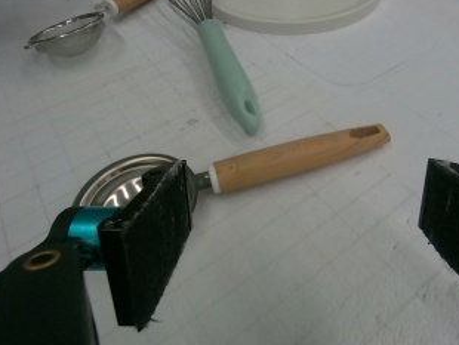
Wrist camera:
[request] How far apart, point to point, are the metal scoop @ (65,39) and the wooden handle @ (273,163)? Use centimetres. Round it.
[reply] 22 cm
[request] camera to the wooden handle @ (273,163) distance pls
Use centimetres. Round it.
[reply] 19 cm
[request] Guess how far the metal scoop @ (65,39) is from the lens. Use centimetres. Round it.
[reply] 27 cm
[request] From the image, estimate how long the wooden handle @ (273,163) really is. Use centimetres. Round it.
[reply] 12 cm
[request] What is the distance between the camera and the whisk? Use centimetres. Round it.
[reply] 24 cm
